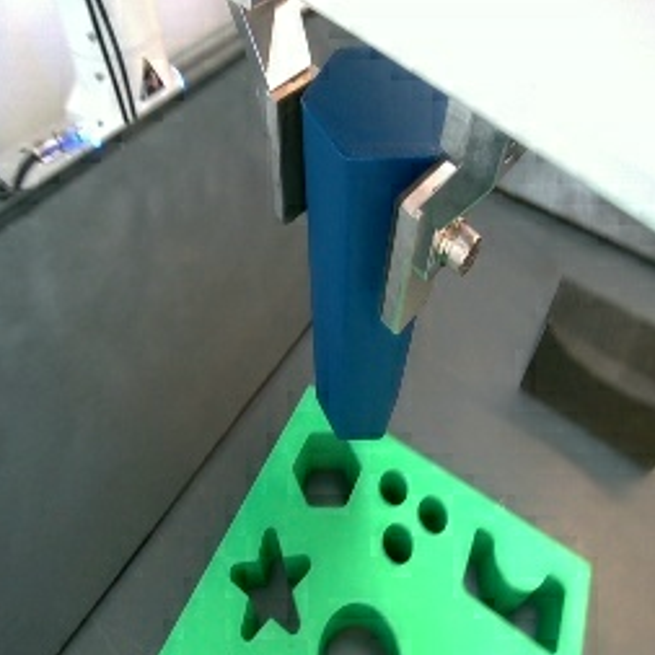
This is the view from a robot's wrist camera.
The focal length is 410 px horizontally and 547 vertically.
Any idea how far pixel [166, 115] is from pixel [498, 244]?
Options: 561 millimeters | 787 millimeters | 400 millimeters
400 millimeters

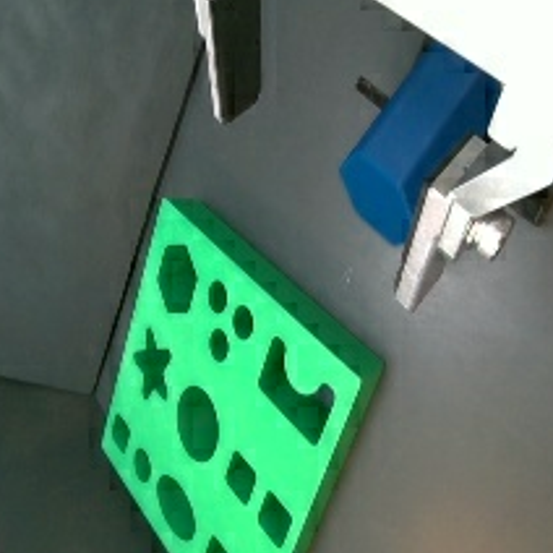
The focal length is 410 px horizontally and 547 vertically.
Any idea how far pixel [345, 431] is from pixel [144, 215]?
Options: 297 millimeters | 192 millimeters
297 millimeters

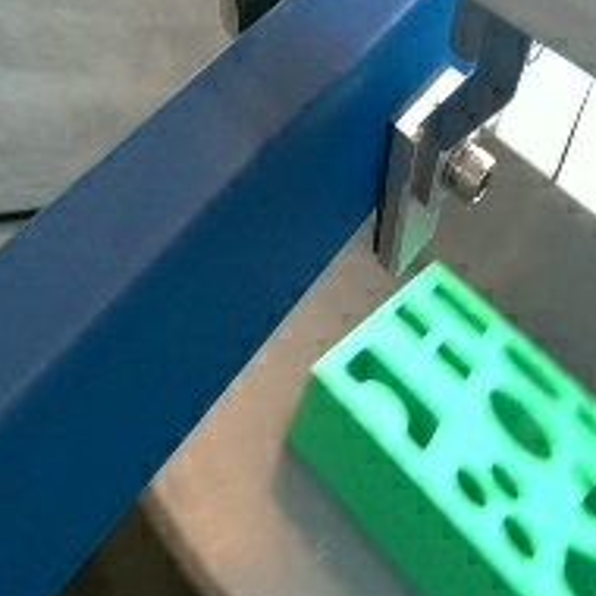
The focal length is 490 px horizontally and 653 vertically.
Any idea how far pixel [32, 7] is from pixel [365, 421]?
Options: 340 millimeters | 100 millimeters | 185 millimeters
340 millimeters

